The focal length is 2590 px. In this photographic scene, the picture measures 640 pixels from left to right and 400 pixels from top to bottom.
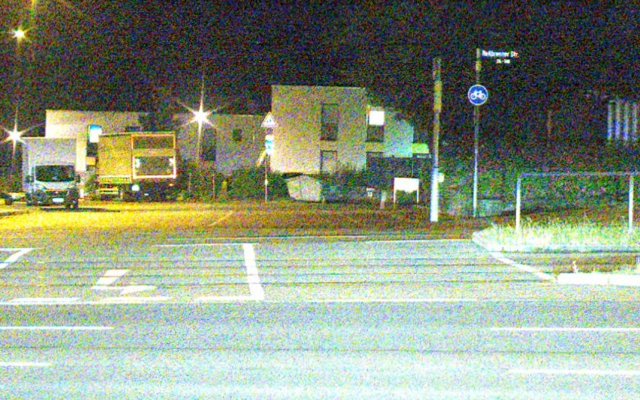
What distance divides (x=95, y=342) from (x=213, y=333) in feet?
3.98

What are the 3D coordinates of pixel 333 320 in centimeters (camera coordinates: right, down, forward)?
(11, 99, 2135)

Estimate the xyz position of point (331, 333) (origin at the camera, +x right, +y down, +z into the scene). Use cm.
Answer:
(9, 103, 2006)

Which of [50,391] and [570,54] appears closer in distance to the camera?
[50,391]

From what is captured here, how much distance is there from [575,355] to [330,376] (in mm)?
2429

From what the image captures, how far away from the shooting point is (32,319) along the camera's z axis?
21719mm

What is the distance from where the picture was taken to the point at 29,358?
1793 centimetres

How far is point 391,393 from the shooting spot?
15.9 meters

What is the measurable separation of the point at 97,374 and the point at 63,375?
0.22 m

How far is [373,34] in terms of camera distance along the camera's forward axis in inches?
3045

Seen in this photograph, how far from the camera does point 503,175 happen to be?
5875cm

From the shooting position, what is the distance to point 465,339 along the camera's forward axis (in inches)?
764

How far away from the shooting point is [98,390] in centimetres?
1575

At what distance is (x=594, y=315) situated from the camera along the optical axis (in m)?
21.5

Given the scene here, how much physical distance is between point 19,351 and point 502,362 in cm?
355

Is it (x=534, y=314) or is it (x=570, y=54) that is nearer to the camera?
(x=534, y=314)

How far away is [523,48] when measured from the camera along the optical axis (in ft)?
180

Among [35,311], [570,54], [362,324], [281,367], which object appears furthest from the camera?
[570,54]

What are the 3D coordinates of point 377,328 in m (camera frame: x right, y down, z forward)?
(0.46, 1.01, 20.55)

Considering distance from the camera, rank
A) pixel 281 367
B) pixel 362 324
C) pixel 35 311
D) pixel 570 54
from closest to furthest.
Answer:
pixel 281 367, pixel 362 324, pixel 35 311, pixel 570 54

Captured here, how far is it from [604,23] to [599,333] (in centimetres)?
3834

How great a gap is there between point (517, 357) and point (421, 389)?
90.6 inches
